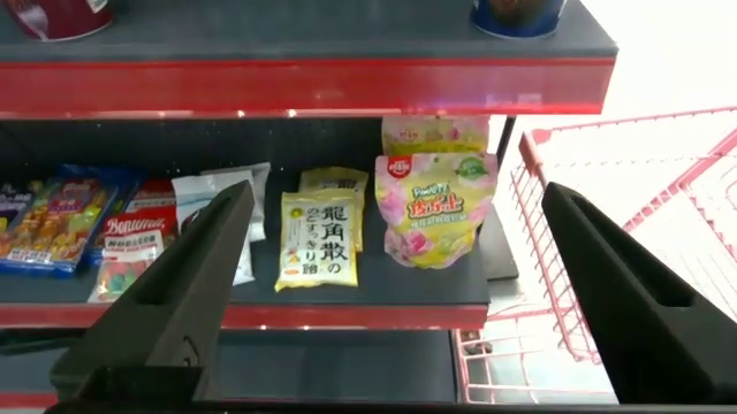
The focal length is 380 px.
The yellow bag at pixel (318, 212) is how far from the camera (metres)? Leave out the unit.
0.671
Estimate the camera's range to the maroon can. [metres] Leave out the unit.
0.266
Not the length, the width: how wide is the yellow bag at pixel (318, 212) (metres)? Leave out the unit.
0.120
